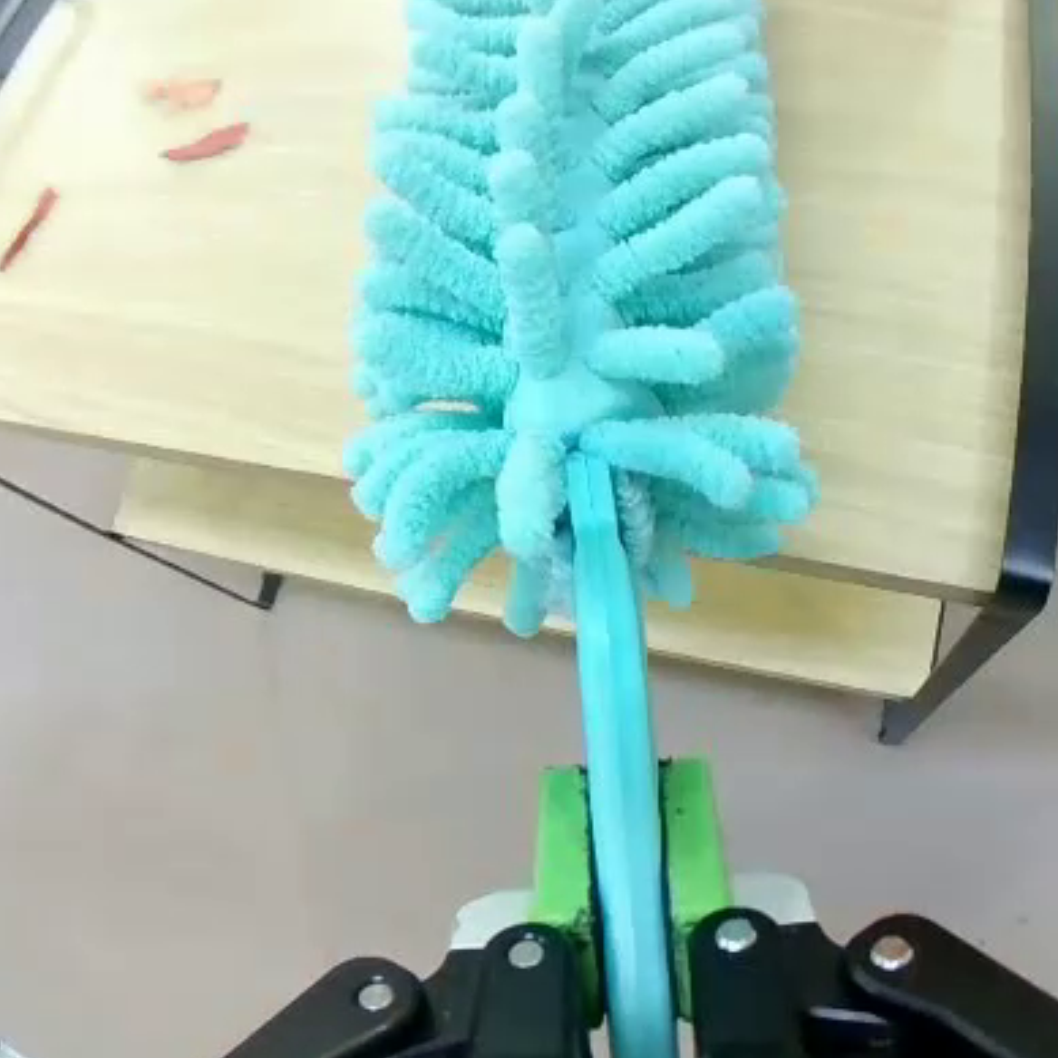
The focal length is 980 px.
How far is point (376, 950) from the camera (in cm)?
53.6
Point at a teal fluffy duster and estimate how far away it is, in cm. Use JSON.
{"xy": [577, 284], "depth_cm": 16.2}
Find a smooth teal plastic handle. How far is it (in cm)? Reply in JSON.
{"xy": [607, 602], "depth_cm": 15.0}
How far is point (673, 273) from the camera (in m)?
0.165
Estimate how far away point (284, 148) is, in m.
0.278
